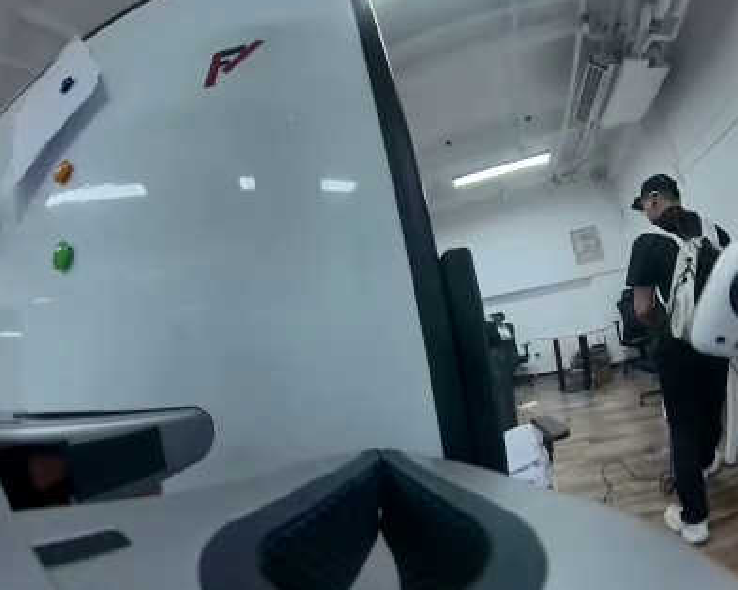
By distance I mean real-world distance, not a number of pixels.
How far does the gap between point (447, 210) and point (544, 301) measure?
209.0cm

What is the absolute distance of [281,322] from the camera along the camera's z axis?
0.20 meters

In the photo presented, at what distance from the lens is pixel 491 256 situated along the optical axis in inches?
166.55

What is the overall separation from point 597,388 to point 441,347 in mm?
4075

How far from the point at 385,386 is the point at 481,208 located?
4.75 m

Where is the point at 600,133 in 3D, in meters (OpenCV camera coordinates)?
(2.965, -2.147, 2.820)

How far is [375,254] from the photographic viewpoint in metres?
0.20

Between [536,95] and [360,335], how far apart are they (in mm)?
3889

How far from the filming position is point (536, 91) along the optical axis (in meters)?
2.58

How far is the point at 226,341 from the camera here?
195 millimetres

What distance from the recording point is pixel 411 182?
7.99 inches

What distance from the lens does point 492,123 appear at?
3.15 m

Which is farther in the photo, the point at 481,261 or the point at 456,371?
the point at 481,261

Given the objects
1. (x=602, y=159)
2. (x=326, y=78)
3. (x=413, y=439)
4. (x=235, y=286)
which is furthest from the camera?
(x=602, y=159)

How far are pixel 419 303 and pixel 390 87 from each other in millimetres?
189

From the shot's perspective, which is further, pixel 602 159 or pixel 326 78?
pixel 602 159

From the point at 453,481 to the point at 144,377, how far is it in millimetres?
238

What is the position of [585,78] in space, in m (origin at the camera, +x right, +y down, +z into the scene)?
(1.970, -2.046, 1.904)

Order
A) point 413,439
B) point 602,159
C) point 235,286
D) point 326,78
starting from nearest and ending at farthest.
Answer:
point 413,439
point 235,286
point 326,78
point 602,159

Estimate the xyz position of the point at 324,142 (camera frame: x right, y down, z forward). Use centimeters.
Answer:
(-3.6, -12.3, 21.6)

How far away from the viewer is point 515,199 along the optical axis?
4169mm

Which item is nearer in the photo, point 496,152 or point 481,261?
point 496,152

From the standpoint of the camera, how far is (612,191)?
3.56 meters
